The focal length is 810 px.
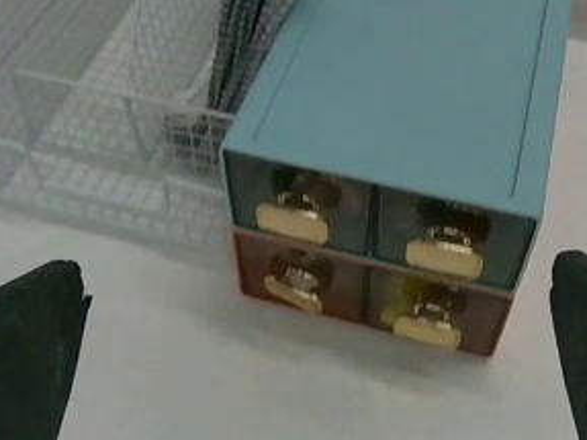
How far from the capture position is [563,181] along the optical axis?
580mm

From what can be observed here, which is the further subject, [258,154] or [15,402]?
[258,154]

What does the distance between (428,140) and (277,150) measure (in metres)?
0.08

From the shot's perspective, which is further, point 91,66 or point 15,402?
point 91,66

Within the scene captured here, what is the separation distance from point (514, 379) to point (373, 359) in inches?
3.39

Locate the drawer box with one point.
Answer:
(403,91)

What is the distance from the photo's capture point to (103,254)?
1.811 feet

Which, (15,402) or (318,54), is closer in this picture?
(15,402)

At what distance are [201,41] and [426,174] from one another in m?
0.34

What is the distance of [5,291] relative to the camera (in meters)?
0.13

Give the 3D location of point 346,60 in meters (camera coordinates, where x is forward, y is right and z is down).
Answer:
(0.447, 0.030, -0.089)

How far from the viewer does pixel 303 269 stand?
1.559 ft

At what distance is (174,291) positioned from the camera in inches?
20.96

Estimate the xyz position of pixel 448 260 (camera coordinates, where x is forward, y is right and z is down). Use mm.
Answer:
(406, 79, 20)

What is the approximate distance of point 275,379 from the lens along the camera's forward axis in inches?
19.42

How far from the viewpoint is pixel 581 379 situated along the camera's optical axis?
13.0 centimetres

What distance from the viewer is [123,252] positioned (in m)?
0.55

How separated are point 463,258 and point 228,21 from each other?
0.634 feet
